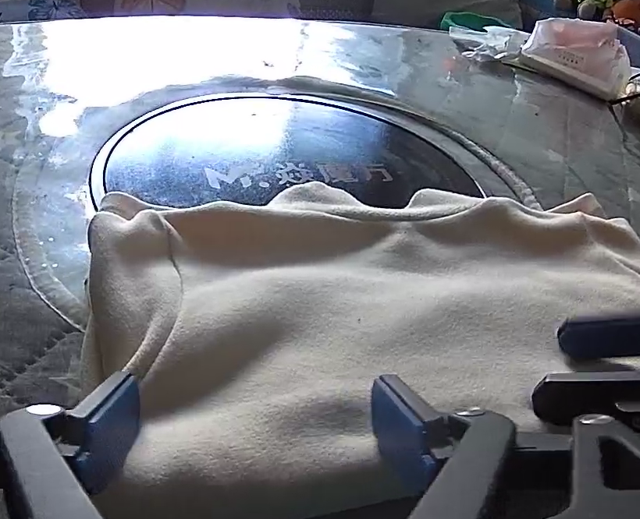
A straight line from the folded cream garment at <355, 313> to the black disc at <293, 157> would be 16.5 centimeters long.
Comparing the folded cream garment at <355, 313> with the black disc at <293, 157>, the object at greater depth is the black disc.
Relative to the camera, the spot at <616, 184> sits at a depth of 40.5 centimeters.
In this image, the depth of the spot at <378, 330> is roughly 20.7 centimeters.
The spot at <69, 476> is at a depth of 7.5 centimeters.
